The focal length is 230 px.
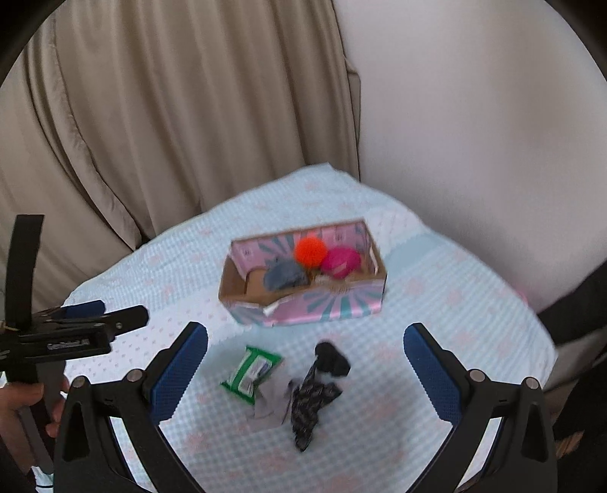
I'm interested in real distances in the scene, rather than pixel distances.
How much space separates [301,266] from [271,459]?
0.386 m

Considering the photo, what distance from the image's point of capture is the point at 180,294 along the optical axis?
22.64 inches

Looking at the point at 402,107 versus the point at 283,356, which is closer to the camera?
the point at 283,356

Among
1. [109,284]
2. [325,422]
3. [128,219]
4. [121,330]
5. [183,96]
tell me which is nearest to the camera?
[121,330]

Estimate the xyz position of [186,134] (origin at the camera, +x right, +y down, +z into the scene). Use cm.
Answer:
(-42.0, -45.6, 68.1)

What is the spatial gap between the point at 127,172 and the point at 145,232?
0.931 feet

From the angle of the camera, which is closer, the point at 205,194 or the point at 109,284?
the point at 109,284

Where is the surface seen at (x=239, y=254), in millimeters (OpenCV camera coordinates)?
(-149, -13, 543)

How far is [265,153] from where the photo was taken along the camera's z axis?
2.860 ft

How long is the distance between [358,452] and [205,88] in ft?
3.493

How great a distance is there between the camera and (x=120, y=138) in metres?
0.583

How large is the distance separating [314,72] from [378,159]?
1.507ft

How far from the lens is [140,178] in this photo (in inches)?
25.64

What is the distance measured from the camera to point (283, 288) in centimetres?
47.3

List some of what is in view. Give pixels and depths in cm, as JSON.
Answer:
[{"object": "fuzzy orange pom-pom ball", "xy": [310, 250], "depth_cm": 49.5}]

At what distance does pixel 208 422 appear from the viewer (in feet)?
1.086

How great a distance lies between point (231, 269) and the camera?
1.618ft

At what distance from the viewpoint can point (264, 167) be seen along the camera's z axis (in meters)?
0.901
